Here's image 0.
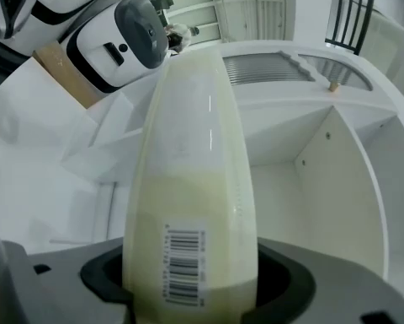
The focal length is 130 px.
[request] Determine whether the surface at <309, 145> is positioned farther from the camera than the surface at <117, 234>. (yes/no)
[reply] no
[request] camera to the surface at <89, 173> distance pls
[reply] Somewhere near 40.2 cm.
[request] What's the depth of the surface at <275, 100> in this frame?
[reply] It's about 19.1 cm away.
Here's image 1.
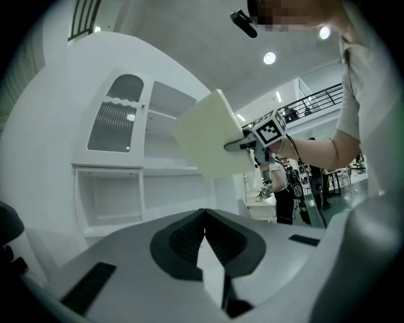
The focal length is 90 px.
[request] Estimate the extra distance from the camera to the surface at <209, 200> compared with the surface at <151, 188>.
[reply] The surface at <209, 200> sits 30.9 cm further back.
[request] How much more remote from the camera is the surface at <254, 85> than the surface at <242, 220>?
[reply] About 375.5 cm further away.
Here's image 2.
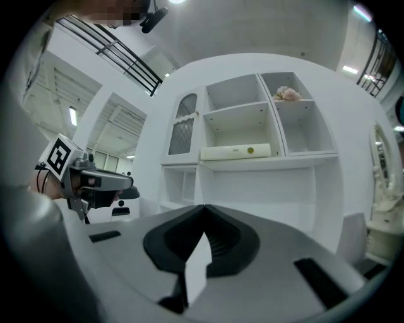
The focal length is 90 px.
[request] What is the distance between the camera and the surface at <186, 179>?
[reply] I'd estimate 77.3 cm.
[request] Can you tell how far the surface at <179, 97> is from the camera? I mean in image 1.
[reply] Its depth is about 71.2 cm.
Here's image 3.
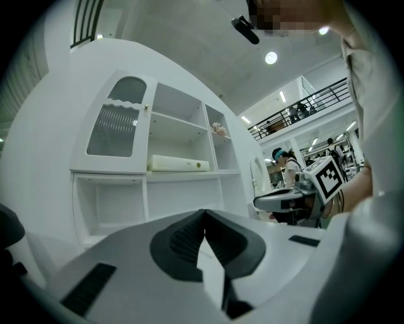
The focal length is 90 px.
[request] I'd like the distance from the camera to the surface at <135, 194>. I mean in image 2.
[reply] 79.3 cm from the camera.
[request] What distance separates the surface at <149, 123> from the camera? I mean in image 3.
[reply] It's about 39.4 cm away.
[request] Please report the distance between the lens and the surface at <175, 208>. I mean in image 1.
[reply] Looks like 64.1 cm.
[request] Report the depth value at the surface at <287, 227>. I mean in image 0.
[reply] That's 28.0 cm.
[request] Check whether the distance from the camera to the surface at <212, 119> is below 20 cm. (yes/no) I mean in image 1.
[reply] no
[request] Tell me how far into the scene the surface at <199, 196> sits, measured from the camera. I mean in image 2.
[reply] That's 46.9 cm.
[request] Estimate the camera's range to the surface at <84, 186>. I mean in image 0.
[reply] The camera is 42.0 cm from the surface at <84, 186>.
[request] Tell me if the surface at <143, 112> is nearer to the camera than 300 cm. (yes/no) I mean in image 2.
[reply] yes
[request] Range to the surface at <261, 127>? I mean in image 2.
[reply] Roughly 60.3 cm from the viewpoint.
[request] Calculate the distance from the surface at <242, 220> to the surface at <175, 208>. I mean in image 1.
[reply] Best guess: 67.5 cm.
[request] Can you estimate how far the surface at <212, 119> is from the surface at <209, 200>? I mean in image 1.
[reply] approx 77.4 cm
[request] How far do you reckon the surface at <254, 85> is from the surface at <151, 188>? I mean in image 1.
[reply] Estimated: 609.8 cm.
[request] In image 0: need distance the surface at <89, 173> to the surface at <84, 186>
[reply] Roughly 8.7 cm.
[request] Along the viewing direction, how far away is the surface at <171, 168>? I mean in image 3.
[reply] I'd estimate 39.4 cm.
